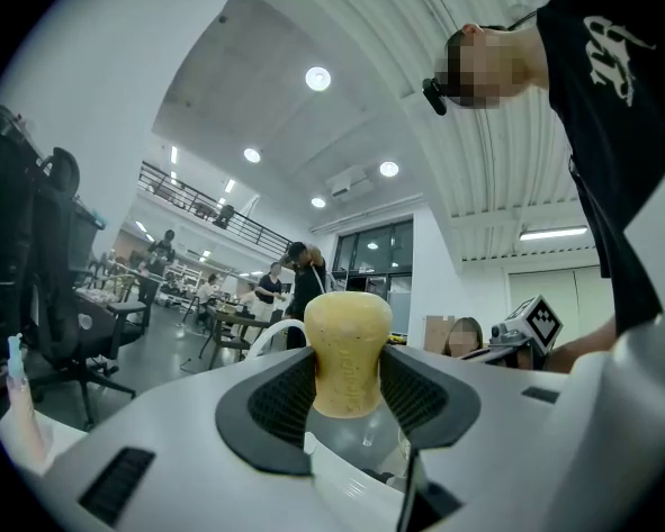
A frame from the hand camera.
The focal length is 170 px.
| the point at (x=469, y=290) distance from viewpoint (m) | 3.32 |
| camera-to-point at (x=323, y=152) distance (m) | 5.08 |
| farther one between the point at (x=483, y=135) and the point at (x=481, y=209) | point at (x=481, y=209) |
| depth at the point at (x=296, y=110) (m) | 3.86 |
| 3D distance between the point at (x=296, y=110) and the point at (x=483, y=135) (m) | 4.95 |
| the point at (x=427, y=188) camera depth (m) | 1.65 |
| range to the point at (x=485, y=280) (m) | 3.13 |
| distance between the point at (x=469, y=290) and the point at (x=323, y=152) (m) | 5.95 |
